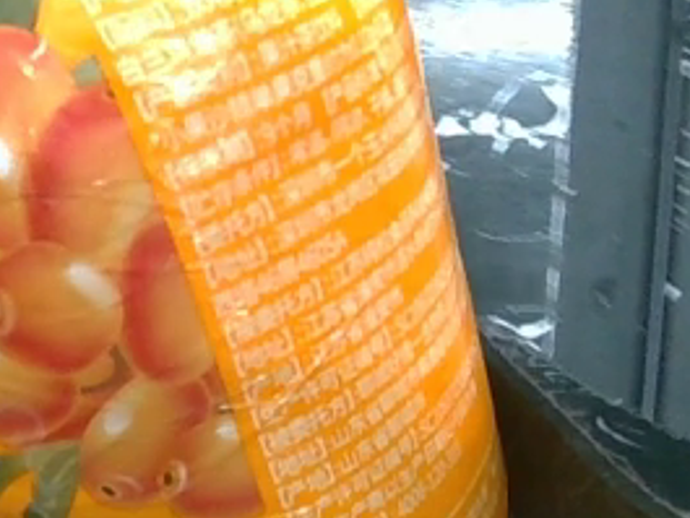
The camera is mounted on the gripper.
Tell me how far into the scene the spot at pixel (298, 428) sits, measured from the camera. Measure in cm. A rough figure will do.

9 centimetres.

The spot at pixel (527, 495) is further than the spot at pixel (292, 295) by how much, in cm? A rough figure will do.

3 centimetres.

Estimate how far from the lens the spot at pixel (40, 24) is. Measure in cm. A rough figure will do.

7 centimetres.

